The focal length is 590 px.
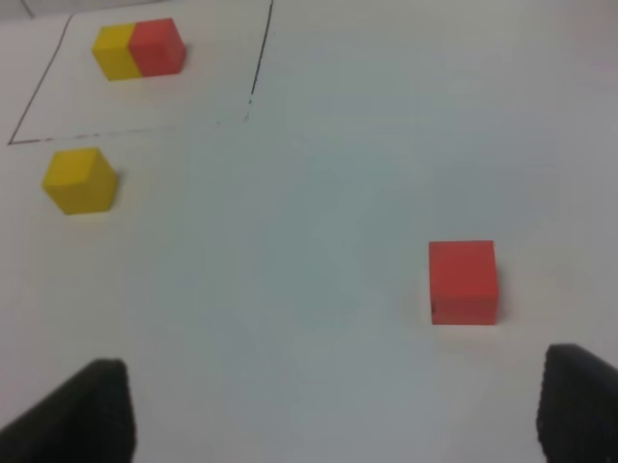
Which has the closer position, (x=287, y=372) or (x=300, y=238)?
(x=287, y=372)

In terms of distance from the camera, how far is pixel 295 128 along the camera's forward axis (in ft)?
1.68

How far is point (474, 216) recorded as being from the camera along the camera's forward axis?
16.67 inches

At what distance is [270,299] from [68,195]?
7.60 inches

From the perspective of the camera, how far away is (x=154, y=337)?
1.321ft

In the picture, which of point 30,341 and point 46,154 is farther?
point 46,154

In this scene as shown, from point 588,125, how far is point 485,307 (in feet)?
0.66

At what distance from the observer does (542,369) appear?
0.11 metres

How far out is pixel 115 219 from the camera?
0.48 m

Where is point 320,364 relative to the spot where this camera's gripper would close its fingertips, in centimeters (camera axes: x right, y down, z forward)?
(0.3, 5.3, 25.0)

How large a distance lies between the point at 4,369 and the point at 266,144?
262 millimetres

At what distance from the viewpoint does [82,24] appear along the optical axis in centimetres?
68.0

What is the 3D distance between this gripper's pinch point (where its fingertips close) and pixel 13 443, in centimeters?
5.7

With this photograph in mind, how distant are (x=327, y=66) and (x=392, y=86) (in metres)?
0.07

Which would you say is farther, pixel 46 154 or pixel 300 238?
pixel 46 154

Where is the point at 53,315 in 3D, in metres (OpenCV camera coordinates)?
(-0.185, 0.060, 0.428)

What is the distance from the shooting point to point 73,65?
63.1 cm

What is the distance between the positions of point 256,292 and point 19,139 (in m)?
0.31

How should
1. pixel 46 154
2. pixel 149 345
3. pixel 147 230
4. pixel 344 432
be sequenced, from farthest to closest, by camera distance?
1. pixel 46 154
2. pixel 147 230
3. pixel 149 345
4. pixel 344 432

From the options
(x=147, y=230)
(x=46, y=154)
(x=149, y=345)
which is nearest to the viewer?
(x=149, y=345)

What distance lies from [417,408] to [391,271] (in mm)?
98

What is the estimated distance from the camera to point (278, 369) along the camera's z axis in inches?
14.67

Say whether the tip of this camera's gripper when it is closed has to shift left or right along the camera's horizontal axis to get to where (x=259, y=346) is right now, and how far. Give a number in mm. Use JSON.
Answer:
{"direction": "left", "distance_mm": 36}

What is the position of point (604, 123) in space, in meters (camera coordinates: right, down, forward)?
(0.227, -0.084, 0.459)

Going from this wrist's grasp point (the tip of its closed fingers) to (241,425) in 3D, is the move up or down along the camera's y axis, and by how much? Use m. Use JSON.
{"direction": "down", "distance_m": 0.086}

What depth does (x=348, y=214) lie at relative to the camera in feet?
1.46

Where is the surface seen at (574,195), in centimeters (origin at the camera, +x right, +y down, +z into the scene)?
(18.7, -2.6, 42.1)
